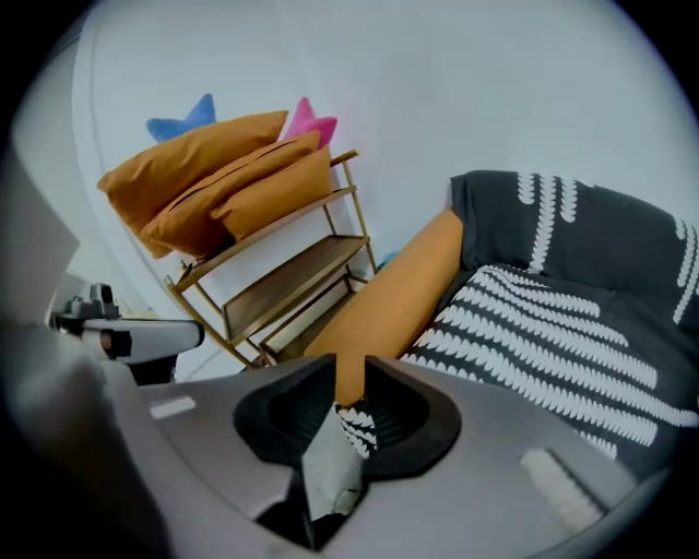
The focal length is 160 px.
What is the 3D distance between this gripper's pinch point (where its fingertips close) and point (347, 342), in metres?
0.122

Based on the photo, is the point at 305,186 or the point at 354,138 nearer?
the point at 305,186

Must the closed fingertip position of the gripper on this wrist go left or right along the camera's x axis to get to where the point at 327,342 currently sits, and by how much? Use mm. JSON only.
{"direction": "left", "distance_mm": 28}

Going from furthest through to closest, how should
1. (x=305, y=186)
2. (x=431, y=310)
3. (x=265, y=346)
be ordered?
(x=265, y=346)
(x=305, y=186)
(x=431, y=310)

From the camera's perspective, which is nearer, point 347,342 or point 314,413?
point 314,413

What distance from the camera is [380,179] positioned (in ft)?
2.199

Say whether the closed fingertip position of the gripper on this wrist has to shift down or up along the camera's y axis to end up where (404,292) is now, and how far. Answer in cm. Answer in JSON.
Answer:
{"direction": "up", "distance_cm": 2.6}

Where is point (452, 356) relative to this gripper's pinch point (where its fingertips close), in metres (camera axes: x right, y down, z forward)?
(0.174, 0.079, 0.124)

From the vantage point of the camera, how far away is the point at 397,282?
28.8 centimetres

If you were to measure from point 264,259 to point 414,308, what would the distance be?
0.676 meters

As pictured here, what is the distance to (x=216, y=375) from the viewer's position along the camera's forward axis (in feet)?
2.101

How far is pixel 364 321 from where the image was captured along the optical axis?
0.790 ft

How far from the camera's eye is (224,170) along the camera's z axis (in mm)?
300

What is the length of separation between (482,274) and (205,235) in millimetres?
709

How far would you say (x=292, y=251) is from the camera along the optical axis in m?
0.780

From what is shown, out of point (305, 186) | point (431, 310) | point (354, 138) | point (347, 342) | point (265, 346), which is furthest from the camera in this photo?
point (265, 346)

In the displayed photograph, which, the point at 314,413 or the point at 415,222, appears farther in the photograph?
the point at 415,222

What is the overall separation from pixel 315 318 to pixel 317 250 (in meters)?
0.416

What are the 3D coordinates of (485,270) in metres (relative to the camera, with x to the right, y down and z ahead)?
(0.356, -0.017, 0.367)

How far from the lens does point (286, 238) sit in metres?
0.744

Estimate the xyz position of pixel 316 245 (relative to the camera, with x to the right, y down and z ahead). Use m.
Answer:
(-0.183, -0.162, 0.827)

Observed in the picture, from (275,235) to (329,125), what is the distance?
1.645 feet

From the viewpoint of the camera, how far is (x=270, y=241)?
698mm

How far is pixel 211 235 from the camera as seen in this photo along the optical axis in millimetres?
360

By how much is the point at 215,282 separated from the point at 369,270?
77.4 cm

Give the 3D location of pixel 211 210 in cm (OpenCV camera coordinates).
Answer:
(-33.4, -15.8, 30.5)

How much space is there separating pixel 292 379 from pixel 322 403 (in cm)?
4.3
